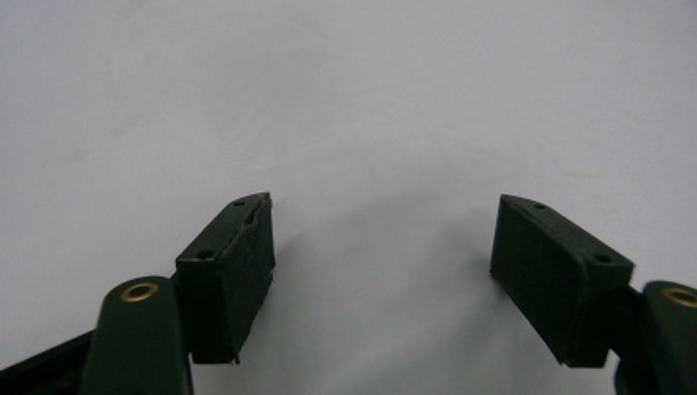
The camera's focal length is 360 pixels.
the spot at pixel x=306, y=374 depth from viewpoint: 12.2cm
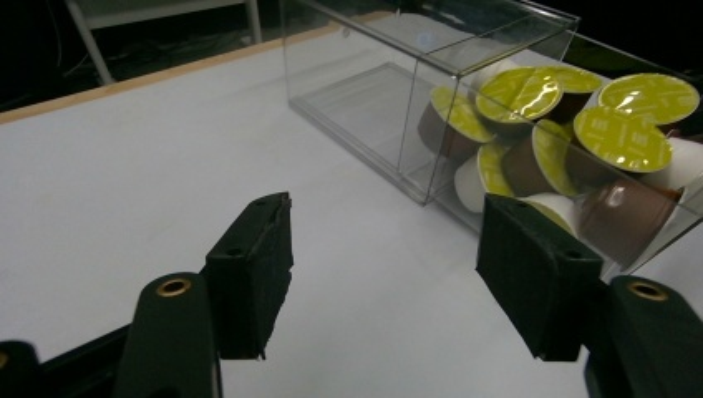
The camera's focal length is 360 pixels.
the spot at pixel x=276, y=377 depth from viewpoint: 21.4cm
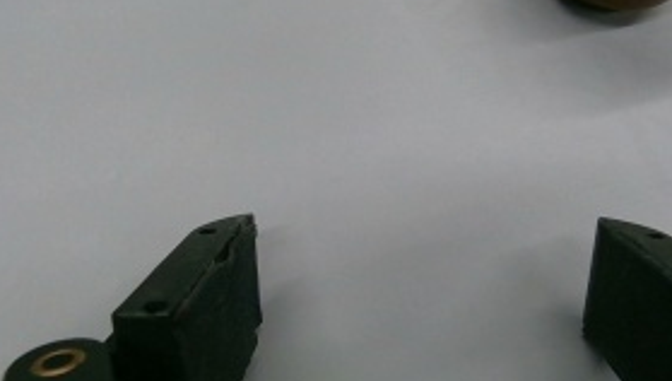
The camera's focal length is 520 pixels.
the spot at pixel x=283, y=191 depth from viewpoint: 17.2cm
